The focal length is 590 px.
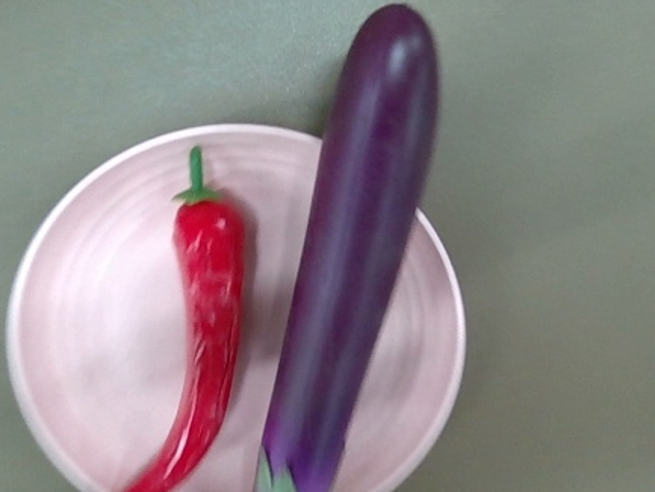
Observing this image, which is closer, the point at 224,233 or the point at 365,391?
the point at 224,233

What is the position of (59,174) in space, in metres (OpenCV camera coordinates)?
(-0.116, -0.031, 0.257)

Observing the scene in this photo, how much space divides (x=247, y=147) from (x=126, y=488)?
0.17 m

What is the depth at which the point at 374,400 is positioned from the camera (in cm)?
28.5

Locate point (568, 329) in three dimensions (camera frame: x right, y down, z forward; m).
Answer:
(0.123, 0.043, 0.297)

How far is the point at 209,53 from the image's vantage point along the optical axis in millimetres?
252

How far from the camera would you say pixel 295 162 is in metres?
0.26

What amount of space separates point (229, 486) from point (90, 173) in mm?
165

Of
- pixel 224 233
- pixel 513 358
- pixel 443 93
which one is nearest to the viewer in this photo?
pixel 224 233

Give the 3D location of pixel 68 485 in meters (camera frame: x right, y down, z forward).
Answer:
(-0.130, 0.120, 0.285)

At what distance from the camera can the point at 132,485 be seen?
0.878 feet

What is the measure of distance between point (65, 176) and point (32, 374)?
0.09 m

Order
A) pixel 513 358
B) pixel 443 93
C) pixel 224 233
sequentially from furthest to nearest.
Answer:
1. pixel 513 358
2. pixel 443 93
3. pixel 224 233

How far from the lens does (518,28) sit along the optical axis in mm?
263

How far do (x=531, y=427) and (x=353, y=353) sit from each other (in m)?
0.14

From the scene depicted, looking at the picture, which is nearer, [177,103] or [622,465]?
[177,103]

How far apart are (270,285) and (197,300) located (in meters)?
0.04

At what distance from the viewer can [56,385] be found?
26.0cm

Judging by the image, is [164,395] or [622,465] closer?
[164,395]

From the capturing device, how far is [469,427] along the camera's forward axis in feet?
0.99

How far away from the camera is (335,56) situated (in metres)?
0.26

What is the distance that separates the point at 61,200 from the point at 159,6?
89 mm

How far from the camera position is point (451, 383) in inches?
10.54
